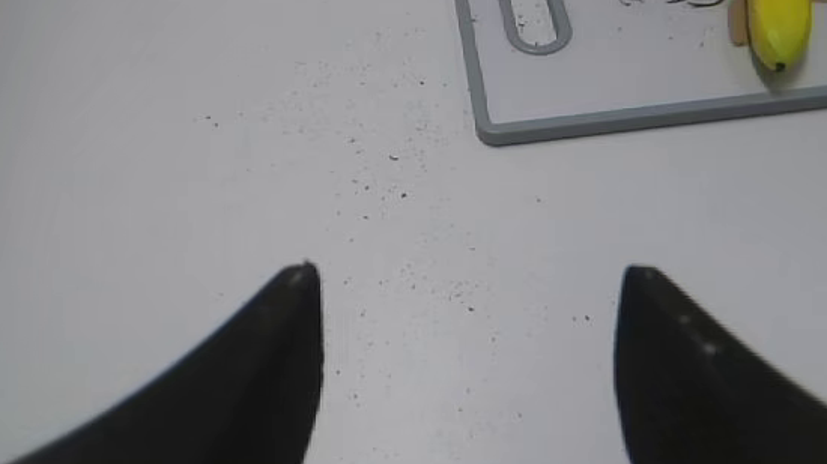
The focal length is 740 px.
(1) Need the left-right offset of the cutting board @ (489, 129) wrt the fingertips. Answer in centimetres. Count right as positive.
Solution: +1.5
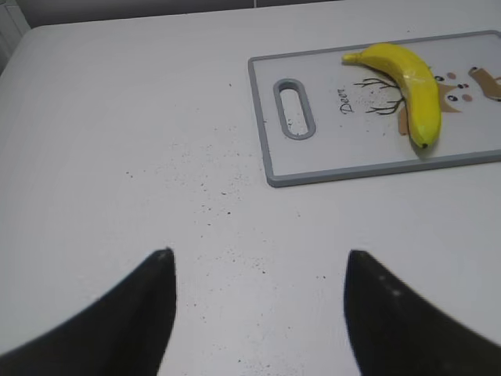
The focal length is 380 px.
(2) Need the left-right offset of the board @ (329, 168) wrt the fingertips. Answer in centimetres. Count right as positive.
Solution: +7.9
